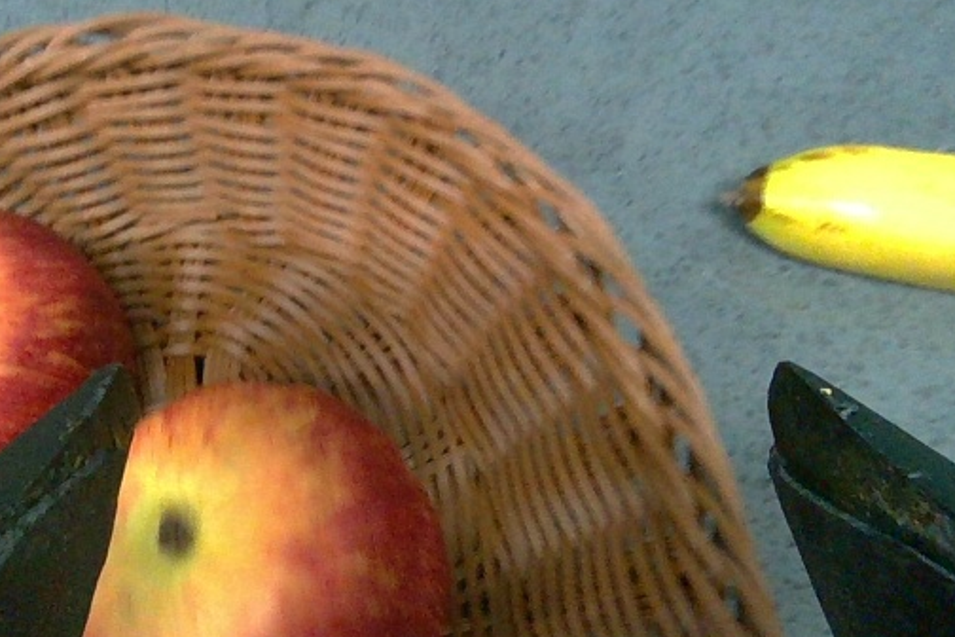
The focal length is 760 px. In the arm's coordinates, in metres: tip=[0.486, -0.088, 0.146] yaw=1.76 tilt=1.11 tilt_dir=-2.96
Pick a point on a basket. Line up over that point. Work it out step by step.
Basket: at (292, 207)
Spot straight below the gripper: (403, 486)
Error right in the picture ~ -0.030 m
Error up in the picture ~ 0.083 m
Picture right, in the arm's axes = (cos(yaw), sin(yaw)) = (cos(1.76), sin(1.76)) = (-0.188, 0.982)
Picture up, in the arm's axes = (-sin(yaw), cos(yaw)) = (-0.982, -0.188)
Move = error right * picture right + error up * picture up = -0.030 * (-0.188, 0.982) + 0.083 * (-0.982, -0.188) = (-0.076, -0.045) m
Goal = tip + move = (0.486, -0.088) + (-0.076, -0.045) = (0.410, -0.133) m
Distance to move = sqrt((-0.076)**2 + (-0.045)**2) = 0.088 m
Lined up before the move (within 0.02 m)? 0.088 >= 0.02, so no
